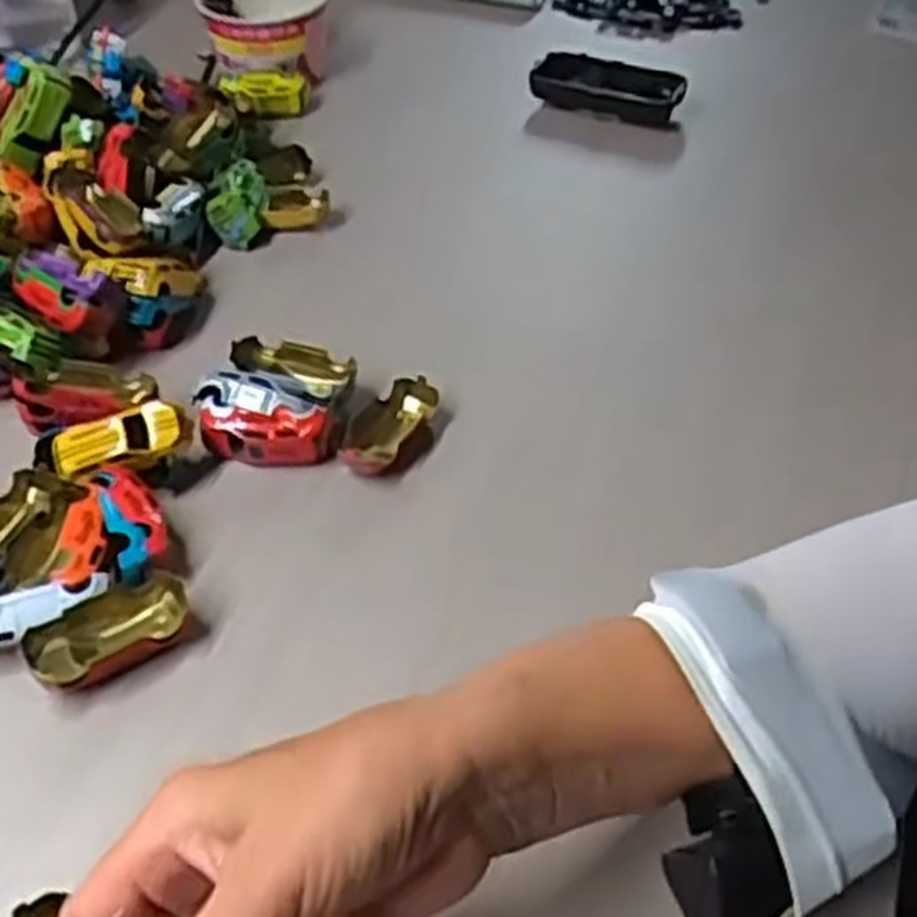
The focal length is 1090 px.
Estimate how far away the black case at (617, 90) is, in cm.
77.3
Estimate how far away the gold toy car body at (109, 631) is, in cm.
45.2
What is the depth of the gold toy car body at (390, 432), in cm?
54.6
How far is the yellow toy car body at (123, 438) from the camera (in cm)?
50.8
